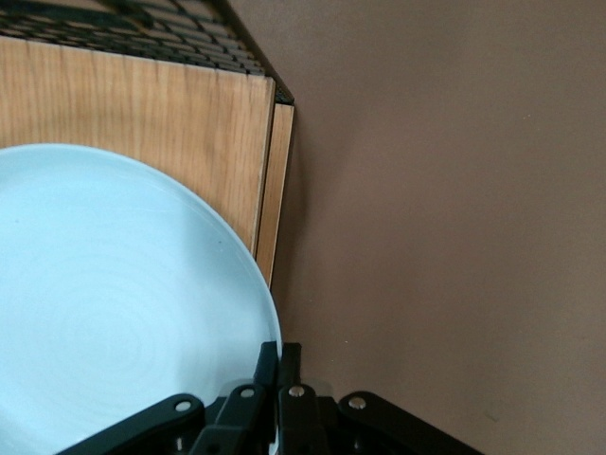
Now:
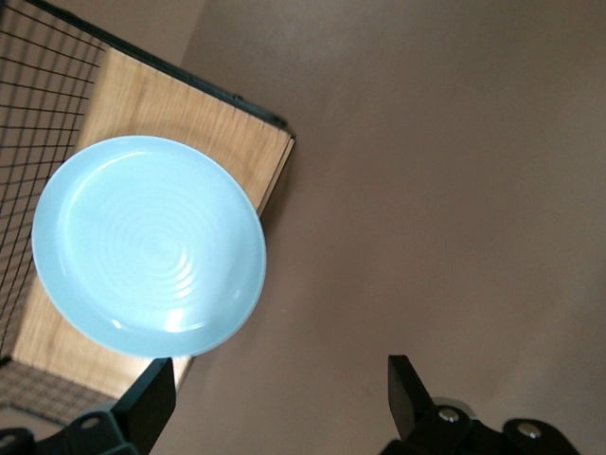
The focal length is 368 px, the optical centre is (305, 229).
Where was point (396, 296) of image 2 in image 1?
[494, 283]
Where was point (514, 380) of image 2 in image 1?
out of view
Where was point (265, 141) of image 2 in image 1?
[230, 104]
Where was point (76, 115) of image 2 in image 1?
hidden
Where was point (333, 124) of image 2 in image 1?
[342, 67]
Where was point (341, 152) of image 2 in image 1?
[364, 103]
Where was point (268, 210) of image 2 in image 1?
[286, 216]
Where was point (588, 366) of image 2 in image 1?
out of view
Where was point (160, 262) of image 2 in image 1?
[119, 364]
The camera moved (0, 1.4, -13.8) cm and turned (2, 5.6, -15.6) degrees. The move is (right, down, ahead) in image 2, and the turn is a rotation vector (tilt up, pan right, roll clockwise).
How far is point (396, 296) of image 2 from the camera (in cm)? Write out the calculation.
In image 1: (494, 283)
Lens distortion: small
Without the rotation = (494, 283) rotated by (-2, -5.6, 15.6) degrees = (430, 336)
Parallax in y = 336 - 296 = 40 px
Pixels from centre = 336 - 229 = 107 px
Depth = (focal length * move down - pixels from centre * move ahead) / parallax = (368 * 1.4 - 107 * (-13.8)) / 40 = (515.2 - (-1476.6)) / 40 = 1991.8 / 40 = 49.8 cm
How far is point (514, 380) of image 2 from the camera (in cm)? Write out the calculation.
In image 1: out of view, so can't triangulate
Depth ≈ 52.5 cm
